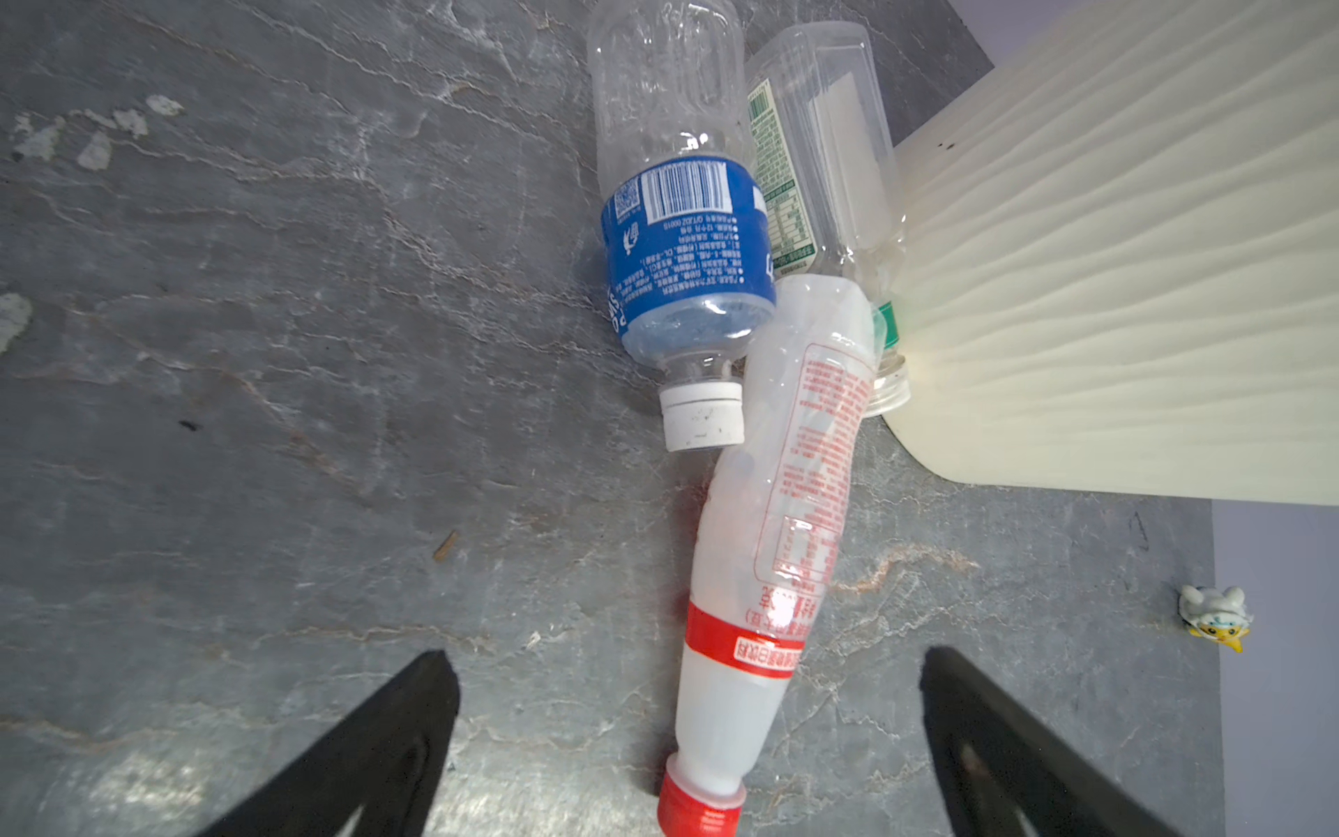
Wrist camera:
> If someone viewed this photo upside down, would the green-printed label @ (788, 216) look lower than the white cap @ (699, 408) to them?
Yes
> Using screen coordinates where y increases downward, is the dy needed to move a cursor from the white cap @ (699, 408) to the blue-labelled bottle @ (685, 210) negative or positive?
Negative
